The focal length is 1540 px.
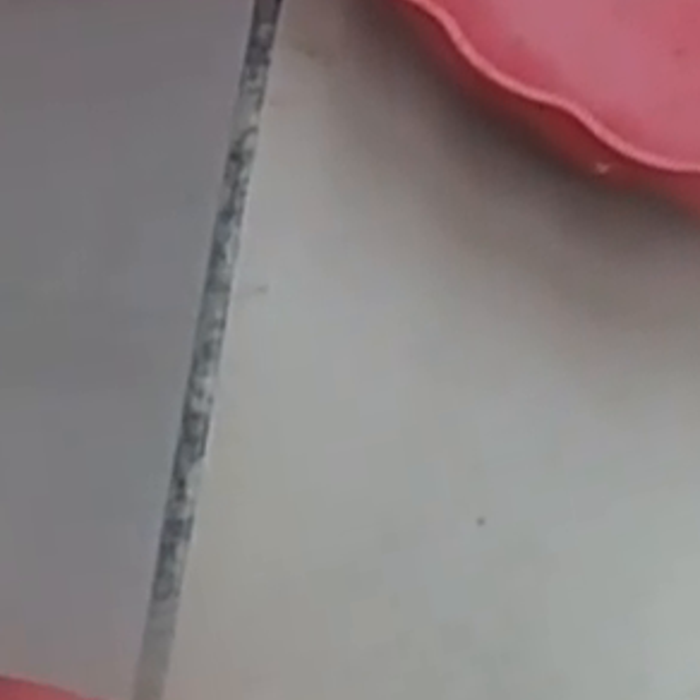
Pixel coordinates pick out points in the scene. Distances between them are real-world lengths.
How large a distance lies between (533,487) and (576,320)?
0.038 meters

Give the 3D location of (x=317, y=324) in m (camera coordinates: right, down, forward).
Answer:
(-0.007, -0.005, 0.324)

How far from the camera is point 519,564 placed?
30.8 centimetres

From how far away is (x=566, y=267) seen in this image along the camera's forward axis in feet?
1.072

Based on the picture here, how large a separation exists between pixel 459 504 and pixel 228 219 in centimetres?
8.2

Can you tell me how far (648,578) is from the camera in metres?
0.306

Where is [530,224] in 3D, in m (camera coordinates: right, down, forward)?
(0.039, -0.027, 0.329)

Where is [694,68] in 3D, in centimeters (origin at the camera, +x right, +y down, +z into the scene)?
(7.9, -6.4, 35.3)

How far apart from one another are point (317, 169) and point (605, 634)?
118mm

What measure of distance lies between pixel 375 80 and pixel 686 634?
0.140 metres

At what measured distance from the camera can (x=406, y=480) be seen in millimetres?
313

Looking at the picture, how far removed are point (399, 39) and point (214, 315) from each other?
0.247ft

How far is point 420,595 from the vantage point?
30.5 cm

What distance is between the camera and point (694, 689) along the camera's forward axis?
0.296m

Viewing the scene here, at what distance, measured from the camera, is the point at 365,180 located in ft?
1.102

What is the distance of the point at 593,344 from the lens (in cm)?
32.2

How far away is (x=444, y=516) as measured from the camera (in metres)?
0.311
